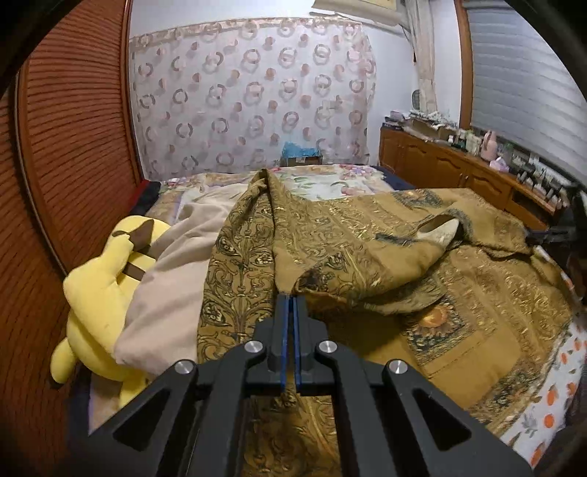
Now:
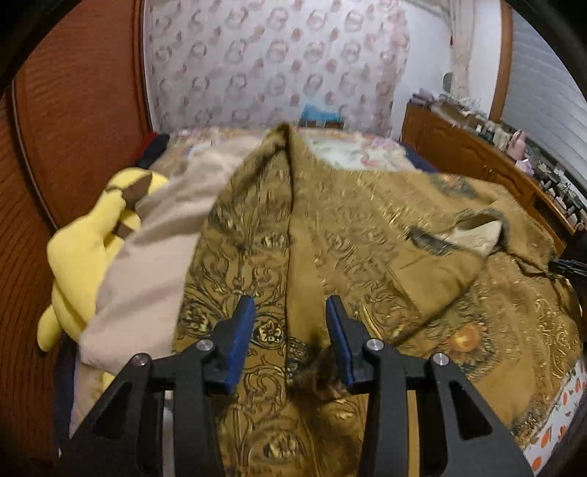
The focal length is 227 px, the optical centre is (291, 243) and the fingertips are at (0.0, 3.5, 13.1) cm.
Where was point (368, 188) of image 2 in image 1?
[339, 213]
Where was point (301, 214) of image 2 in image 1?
[279, 237]
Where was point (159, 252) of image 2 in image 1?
[178, 275]
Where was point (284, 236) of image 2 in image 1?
[271, 255]
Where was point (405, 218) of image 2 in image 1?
[371, 232]
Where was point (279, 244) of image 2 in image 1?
[268, 262]
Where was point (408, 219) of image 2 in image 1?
[374, 233]
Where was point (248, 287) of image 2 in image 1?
[248, 291]
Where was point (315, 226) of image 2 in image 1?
[292, 244]
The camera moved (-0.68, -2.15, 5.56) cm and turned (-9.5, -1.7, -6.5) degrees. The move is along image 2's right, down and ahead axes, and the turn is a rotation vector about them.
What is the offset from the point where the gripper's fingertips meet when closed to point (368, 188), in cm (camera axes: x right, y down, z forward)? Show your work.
Match in image 1: (339, 213)
Lens distortion: too large to triangulate
Depth ~ 26.9 cm
Right of the camera ~ 9.7 cm
Down from the camera ~ -7.0 cm
Offset = (right, down, depth) - fingertips = (9.7, -7.0, 26.9) - (0.0, 3.5, 13.1) = (9.7, -10.5, 13.8) cm
If I closed now, would that point be between the fingertips? no
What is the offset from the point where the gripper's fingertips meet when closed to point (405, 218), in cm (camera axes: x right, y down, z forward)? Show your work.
Match in image 1: (371, 232)
Lens distortion: too large to triangulate
Depth ~ 22.9 cm
Right of the camera ~ 12.8 cm
Down from the camera ~ -2.8 cm
Offset = (right, down, depth) - fingertips = (12.8, -2.8, 22.9) - (0.0, 3.5, 13.1) = (12.8, -6.3, 9.8) cm
If I closed now, would that point be between the fingertips? no
